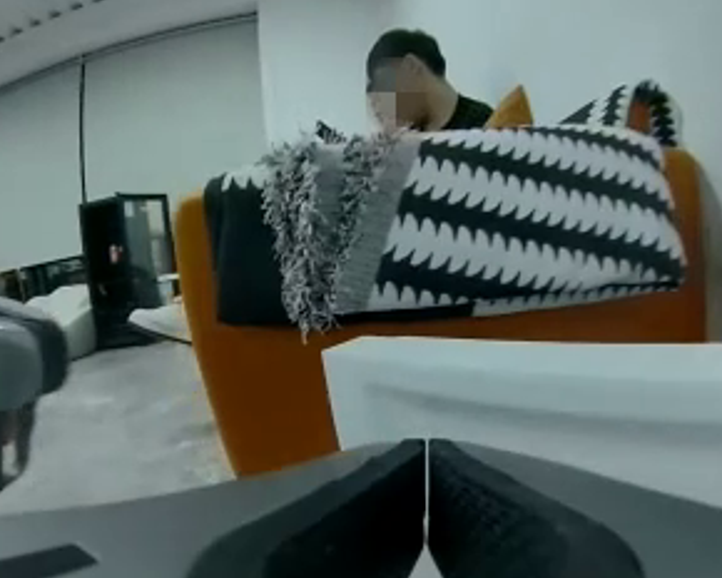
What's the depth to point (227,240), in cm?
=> 37.0
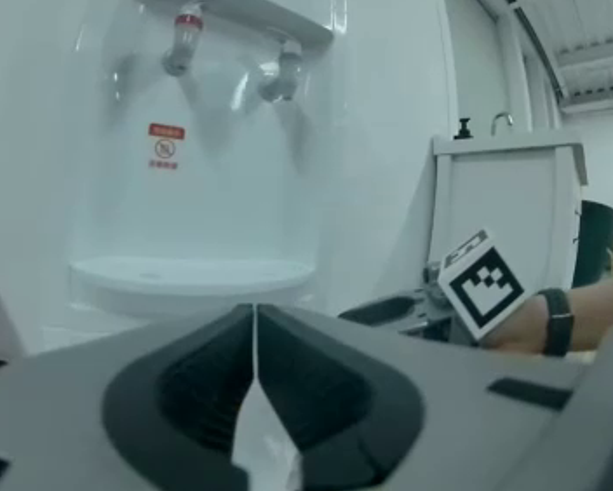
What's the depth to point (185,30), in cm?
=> 15.3
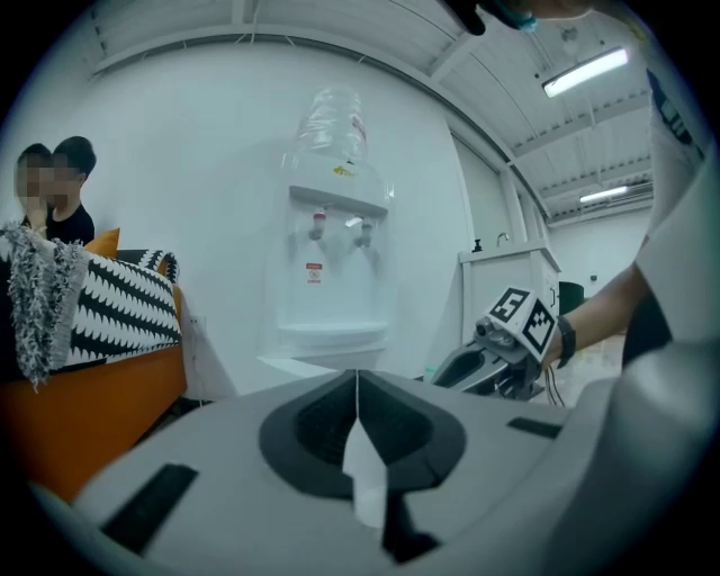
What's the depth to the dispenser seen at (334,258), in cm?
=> 38.1
